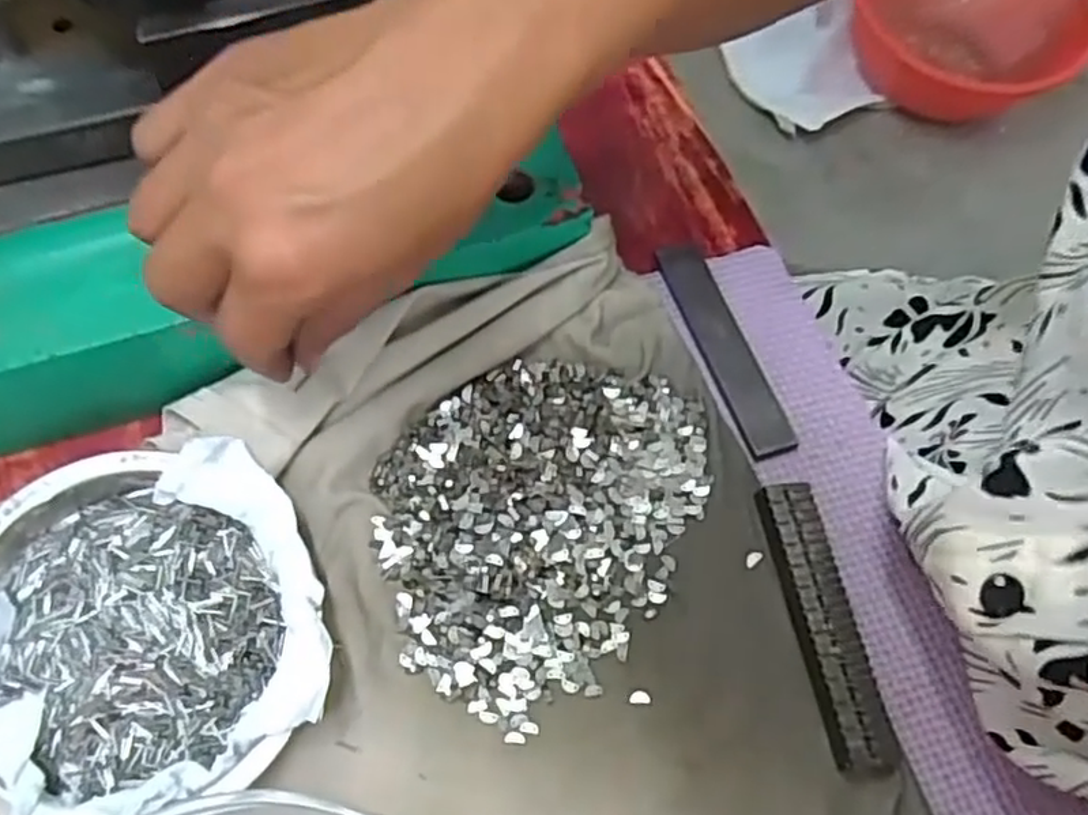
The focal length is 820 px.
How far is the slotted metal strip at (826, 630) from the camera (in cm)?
28.5
